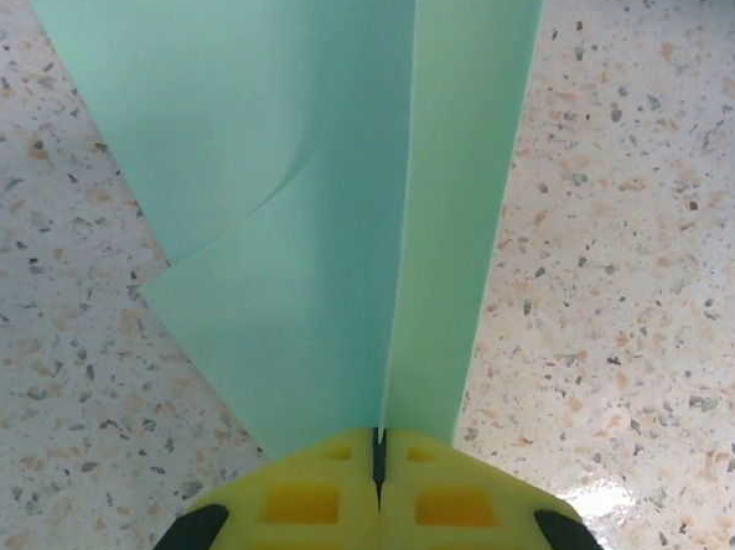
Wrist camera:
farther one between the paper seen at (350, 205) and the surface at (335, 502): paper seen at (350, 205)
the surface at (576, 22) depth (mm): 113
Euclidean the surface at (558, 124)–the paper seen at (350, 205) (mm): 51
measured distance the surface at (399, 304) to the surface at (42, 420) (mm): 76
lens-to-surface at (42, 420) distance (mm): 97
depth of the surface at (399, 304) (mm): 103
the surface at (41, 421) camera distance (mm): 97
